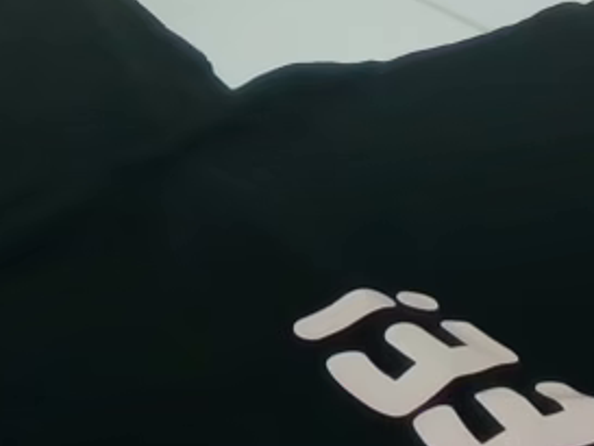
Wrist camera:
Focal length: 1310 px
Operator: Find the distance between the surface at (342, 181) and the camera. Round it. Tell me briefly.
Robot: From where the picture was taken, the surface at (342, 181) is about 0.51 m away.
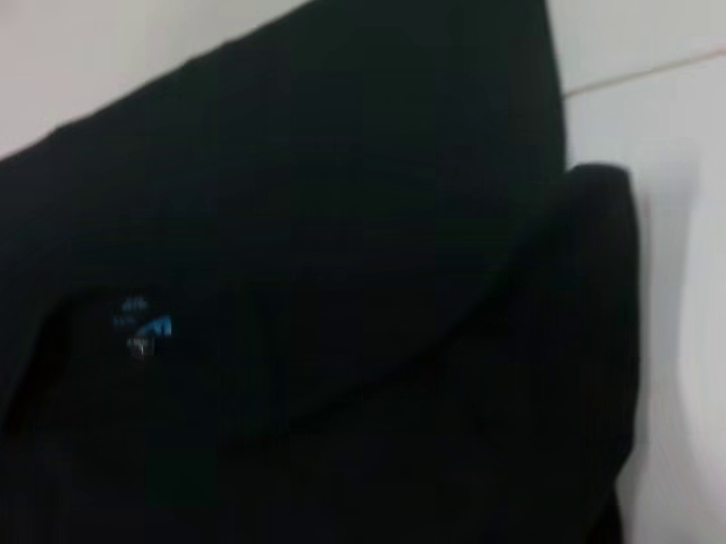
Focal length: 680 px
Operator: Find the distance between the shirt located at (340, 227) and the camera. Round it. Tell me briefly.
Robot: From where the picture was taken, the shirt located at (340, 227) is about 0.35 m away.
